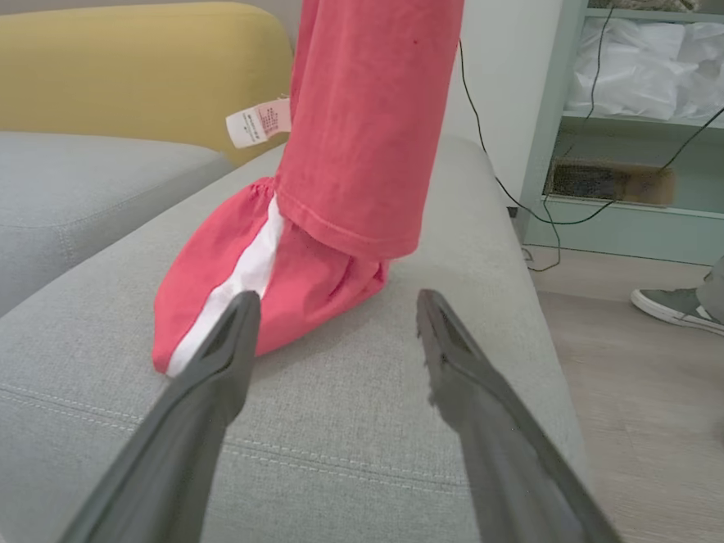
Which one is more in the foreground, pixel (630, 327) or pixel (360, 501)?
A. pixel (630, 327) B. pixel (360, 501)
B
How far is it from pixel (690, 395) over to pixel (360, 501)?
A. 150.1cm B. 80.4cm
B
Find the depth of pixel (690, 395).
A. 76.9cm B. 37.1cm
A
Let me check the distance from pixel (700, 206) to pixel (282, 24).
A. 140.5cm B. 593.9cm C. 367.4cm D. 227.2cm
A
